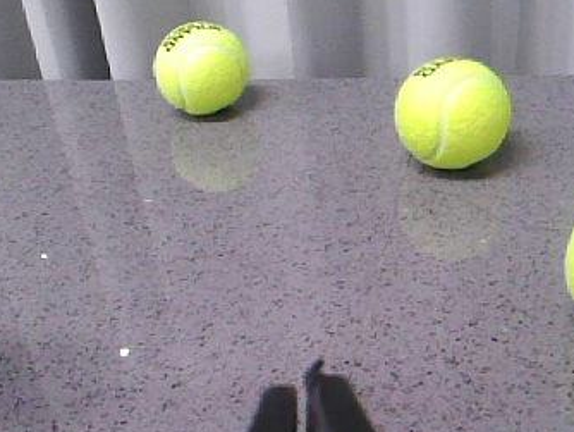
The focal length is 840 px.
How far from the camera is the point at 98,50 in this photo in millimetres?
730

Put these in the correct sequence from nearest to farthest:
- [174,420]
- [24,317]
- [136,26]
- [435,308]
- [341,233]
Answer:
[174,420]
[435,308]
[24,317]
[341,233]
[136,26]

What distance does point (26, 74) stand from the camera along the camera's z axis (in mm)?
756

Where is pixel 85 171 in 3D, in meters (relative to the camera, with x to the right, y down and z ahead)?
(-0.133, -0.030, 0.559)

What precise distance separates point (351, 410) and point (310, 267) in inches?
12.77

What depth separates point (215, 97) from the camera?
59.3cm

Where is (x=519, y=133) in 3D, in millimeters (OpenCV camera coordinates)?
(149, -53, 535)

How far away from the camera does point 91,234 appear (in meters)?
0.485

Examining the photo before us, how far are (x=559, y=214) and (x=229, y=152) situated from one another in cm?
22.0

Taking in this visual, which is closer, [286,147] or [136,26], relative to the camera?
[286,147]

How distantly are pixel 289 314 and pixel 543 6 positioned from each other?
0.353 meters

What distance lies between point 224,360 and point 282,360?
26 mm

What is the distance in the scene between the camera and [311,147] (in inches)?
21.77

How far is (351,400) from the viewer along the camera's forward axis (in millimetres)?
107

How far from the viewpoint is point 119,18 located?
68.5 cm

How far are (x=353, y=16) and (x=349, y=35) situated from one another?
0.61 inches

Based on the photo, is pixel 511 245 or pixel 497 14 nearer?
pixel 511 245

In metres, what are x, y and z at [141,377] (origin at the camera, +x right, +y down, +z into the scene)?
(-0.063, 0.071, 0.370)

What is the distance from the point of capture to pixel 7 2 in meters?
0.721

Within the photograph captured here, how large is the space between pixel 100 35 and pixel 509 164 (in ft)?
1.283

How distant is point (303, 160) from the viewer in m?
0.537

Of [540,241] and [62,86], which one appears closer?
[540,241]

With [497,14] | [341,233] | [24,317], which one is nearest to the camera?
[24,317]
